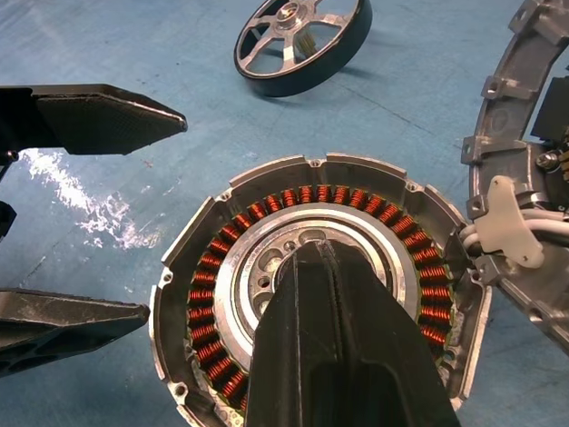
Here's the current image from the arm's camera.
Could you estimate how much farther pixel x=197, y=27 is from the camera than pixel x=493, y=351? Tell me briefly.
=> Approximately 18.3 cm.
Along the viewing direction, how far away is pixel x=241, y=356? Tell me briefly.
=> It's about 10.4 cm away.
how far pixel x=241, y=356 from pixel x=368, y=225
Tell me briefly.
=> Around 5.8 cm, point to point.
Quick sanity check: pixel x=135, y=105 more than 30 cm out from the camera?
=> nope
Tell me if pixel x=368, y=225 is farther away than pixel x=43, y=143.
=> nope
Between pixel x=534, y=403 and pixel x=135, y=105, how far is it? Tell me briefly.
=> Roughly 16.2 cm.
